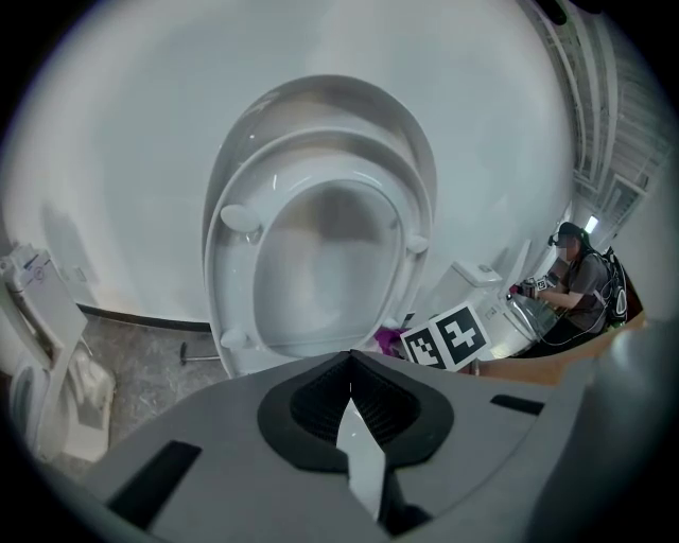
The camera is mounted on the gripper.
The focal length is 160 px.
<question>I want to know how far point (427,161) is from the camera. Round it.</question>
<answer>About 23 centimetres.</answer>
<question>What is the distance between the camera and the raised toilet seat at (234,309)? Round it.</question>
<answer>The depth is 20 centimetres.</answer>
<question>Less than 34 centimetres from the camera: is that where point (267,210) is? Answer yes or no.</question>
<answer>Yes.</answer>
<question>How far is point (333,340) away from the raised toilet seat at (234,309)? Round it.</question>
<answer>It's about 28 centimetres.</answer>
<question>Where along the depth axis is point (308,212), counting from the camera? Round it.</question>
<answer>23 centimetres from the camera.</answer>
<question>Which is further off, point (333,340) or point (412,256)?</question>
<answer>Point (333,340) is further away.</answer>
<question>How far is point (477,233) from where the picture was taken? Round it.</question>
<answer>The camera is 88 centimetres from point (477,233).</answer>
